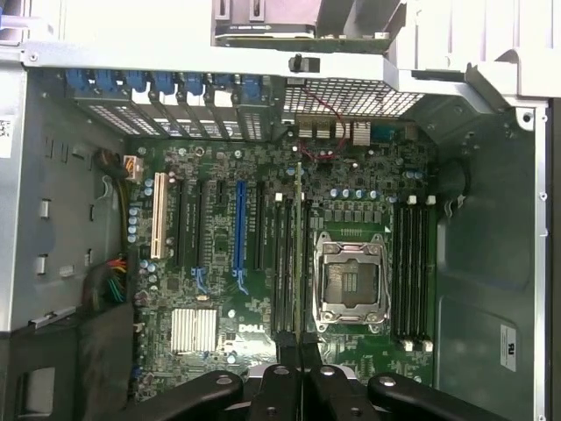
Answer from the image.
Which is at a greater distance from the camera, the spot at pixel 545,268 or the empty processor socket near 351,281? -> empty processor socket near 351,281
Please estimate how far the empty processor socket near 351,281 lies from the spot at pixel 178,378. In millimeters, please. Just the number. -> 203
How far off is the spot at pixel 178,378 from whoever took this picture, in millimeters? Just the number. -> 349
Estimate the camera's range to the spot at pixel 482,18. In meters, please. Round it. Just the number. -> 0.40
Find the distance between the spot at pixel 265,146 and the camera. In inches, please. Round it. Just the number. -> 14
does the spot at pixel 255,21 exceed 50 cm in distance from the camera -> no
